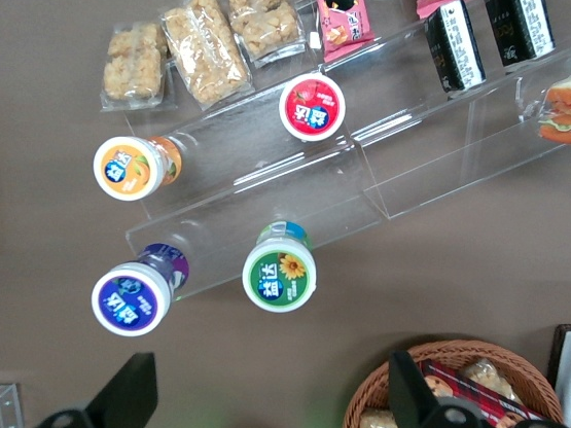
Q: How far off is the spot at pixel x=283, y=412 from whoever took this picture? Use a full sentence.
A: From the viewpoint of this photo, the spot at pixel x=283, y=412 is 58 centimetres away.
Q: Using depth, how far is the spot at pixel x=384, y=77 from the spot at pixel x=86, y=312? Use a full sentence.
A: The spot at pixel x=86, y=312 lies at a distance from the spot at pixel x=384, y=77 of about 51 centimetres.
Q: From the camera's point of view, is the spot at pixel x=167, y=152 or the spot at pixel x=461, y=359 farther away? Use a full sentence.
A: Between the spot at pixel x=461, y=359 and the spot at pixel x=167, y=152, the greater distance from the camera belongs to the spot at pixel x=461, y=359.
